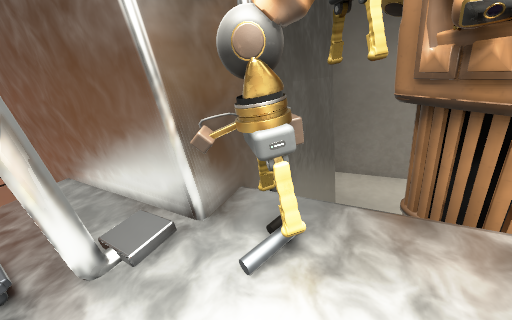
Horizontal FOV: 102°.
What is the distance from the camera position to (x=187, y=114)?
31.9 centimetres

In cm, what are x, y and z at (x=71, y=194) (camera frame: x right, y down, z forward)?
(-50.0, 9.4, 56.6)

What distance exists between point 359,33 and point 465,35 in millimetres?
1344

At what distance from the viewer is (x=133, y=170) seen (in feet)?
1.36

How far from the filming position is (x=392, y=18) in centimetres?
138.6

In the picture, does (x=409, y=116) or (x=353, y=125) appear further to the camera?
(x=353, y=125)

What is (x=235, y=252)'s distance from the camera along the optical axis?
291 millimetres

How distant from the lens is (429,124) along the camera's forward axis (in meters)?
0.53

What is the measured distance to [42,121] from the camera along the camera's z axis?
57.2 centimetres

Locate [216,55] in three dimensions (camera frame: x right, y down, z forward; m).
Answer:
(-0.068, -0.180, 0.360)

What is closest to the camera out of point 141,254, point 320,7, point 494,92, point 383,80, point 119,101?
point 141,254

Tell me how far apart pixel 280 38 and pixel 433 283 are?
0.957 feet

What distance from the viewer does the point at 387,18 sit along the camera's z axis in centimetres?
139.8

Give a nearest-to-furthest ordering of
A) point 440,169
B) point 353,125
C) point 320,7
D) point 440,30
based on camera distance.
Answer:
1. point 440,30
2. point 440,169
3. point 320,7
4. point 353,125

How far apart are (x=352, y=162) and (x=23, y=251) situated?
205.4cm

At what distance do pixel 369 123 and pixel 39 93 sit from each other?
1912 mm

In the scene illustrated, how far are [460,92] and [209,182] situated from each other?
53.9cm

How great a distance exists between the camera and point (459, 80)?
42.7 centimetres

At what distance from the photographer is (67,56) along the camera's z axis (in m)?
0.35

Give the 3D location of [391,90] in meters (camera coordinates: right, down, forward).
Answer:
(1.010, -0.518, 1.558)

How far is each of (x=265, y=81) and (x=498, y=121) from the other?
492 mm

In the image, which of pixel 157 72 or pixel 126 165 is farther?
pixel 126 165

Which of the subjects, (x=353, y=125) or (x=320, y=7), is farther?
(x=353, y=125)
